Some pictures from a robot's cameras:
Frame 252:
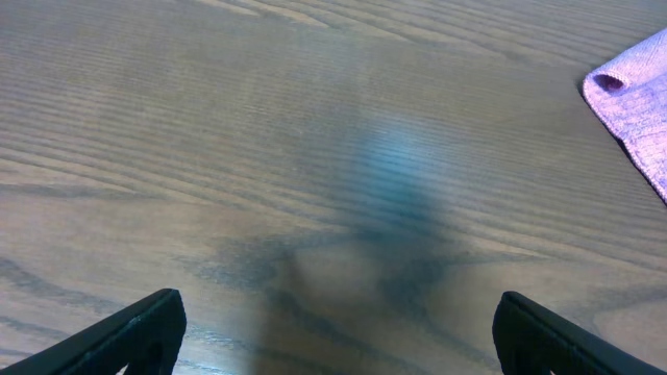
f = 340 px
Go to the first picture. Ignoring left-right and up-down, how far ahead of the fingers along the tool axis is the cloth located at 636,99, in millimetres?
217 millimeters
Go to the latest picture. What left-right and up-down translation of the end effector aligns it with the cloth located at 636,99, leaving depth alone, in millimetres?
254 millimeters right and 15 millimeters up
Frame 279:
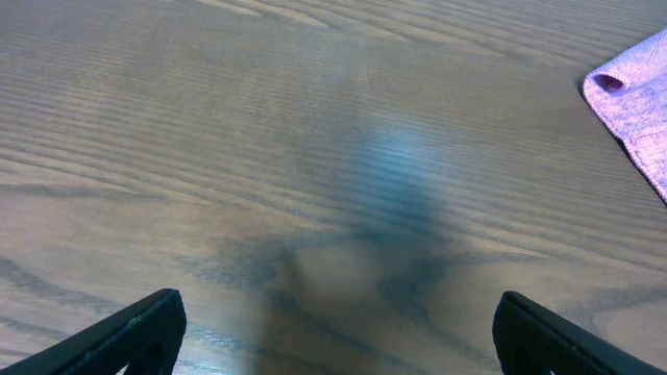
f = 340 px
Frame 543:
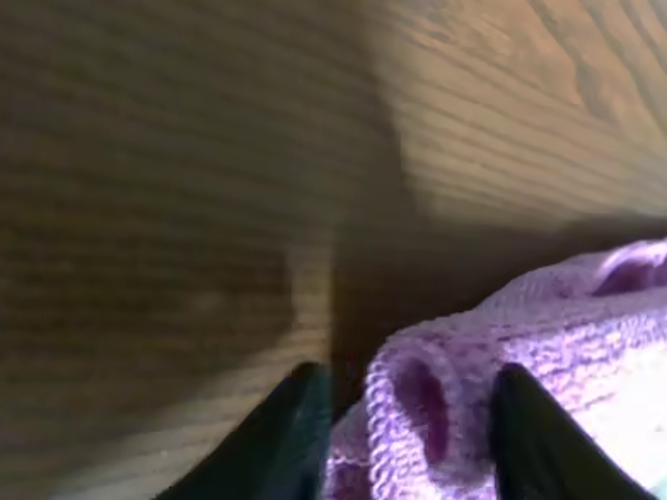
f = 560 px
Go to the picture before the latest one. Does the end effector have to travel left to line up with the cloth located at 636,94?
no
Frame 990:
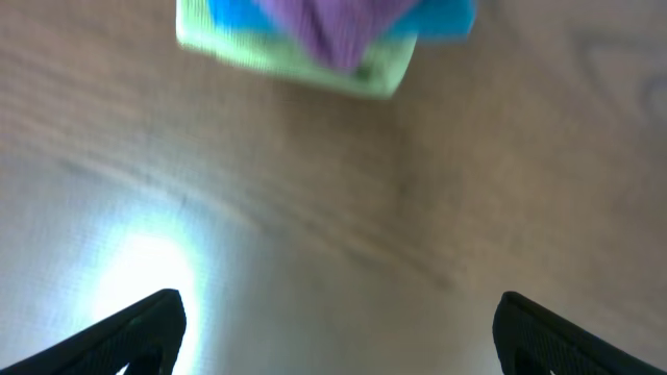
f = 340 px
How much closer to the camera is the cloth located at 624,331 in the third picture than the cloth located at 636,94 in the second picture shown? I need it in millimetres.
140 millimeters
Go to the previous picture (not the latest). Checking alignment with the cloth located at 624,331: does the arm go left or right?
right
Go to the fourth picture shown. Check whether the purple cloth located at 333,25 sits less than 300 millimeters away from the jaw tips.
yes
